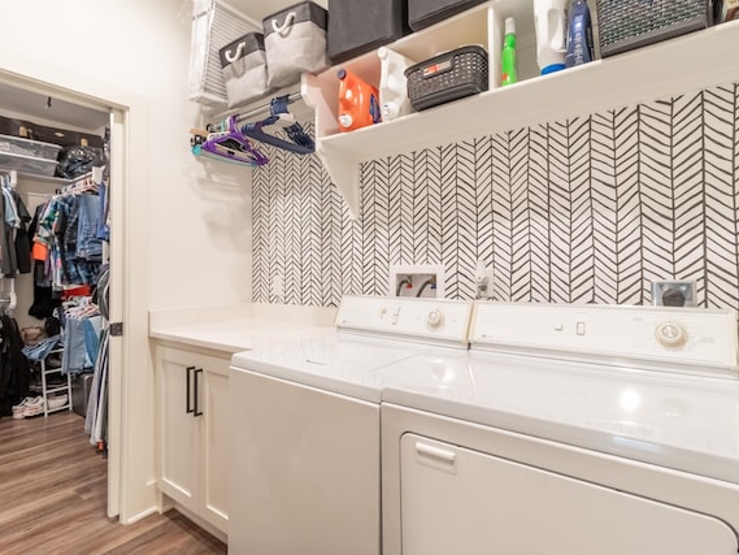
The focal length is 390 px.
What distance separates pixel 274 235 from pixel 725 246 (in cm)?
189

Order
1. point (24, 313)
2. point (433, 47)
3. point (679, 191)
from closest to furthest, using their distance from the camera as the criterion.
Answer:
point (679, 191)
point (433, 47)
point (24, 313)

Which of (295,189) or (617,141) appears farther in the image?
(295,189)

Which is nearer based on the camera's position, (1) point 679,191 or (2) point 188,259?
(1) point 679,191

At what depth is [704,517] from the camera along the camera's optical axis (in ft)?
1.84

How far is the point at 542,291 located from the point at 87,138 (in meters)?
4.23

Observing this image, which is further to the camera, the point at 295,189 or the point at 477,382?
the point at 295,189

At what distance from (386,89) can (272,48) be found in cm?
58

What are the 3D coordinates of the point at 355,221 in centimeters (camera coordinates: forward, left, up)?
(185, 7, 26)

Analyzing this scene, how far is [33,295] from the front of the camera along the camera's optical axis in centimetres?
356

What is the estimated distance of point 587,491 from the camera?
25.2 inches

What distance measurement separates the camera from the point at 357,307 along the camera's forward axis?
5.07 ft

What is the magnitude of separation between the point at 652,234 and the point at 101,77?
7.18 ft

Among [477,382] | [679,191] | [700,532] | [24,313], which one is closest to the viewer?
[700,532]

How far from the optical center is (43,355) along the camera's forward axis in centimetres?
317

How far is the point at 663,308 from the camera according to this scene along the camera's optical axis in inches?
39.2

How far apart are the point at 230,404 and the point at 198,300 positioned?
1.01 m

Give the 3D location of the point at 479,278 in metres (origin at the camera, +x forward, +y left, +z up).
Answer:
(1.43, -0.40, 0.00)

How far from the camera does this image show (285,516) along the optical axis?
1.03 metres

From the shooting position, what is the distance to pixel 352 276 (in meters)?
1.85

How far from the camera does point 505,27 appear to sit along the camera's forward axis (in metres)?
1.21

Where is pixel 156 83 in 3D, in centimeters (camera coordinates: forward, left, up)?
(185, 101, 92)

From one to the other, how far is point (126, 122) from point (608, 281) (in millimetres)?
2029
